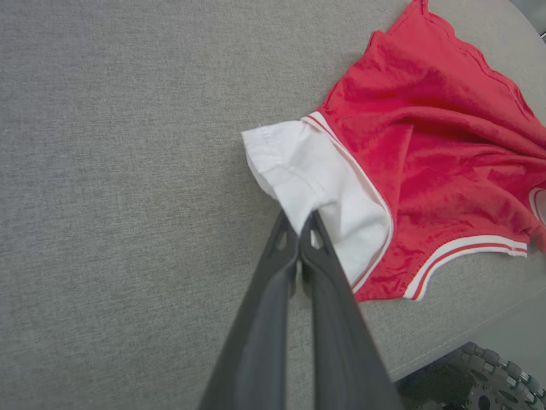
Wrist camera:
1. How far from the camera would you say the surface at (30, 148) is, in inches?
6.4 in
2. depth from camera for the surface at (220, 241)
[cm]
17.9 cm
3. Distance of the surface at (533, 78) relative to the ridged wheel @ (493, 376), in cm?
45.4 cm
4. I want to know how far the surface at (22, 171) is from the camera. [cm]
15.9 cm
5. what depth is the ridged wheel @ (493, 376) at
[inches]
16.0 in
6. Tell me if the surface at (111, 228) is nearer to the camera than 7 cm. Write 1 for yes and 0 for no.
0
